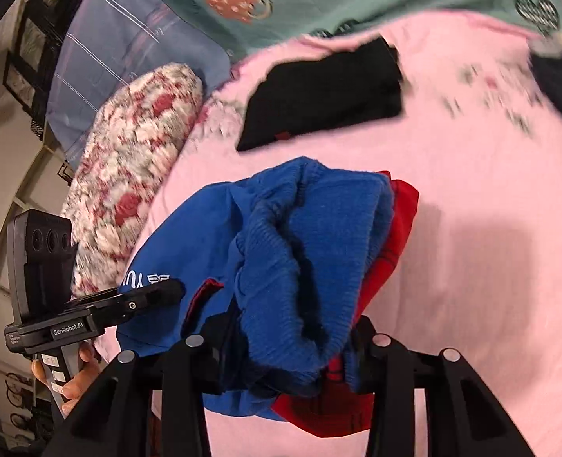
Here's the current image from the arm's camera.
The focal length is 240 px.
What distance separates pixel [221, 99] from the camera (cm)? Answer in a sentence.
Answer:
The depth of pixel [221, 99] is 54.0 cm.
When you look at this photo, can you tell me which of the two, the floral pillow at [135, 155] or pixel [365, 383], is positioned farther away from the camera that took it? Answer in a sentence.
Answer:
Of the floral pillow at [135, 155] and pixel [365, 383], the one farther from the camera is the floral pillow at [135, 155].
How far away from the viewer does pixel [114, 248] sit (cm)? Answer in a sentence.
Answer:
From the look of it, pixel [114, 248] is 43.2 cm from the camera.
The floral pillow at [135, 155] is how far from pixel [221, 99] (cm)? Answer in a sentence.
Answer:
distance from pixel [221, 99] to the floral pillow at [135, 155] is roughly 25.4 cm
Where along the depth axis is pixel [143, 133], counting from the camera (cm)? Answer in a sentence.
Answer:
Pixel [143, 133] lies at roughly 49.1 cm from the camera.
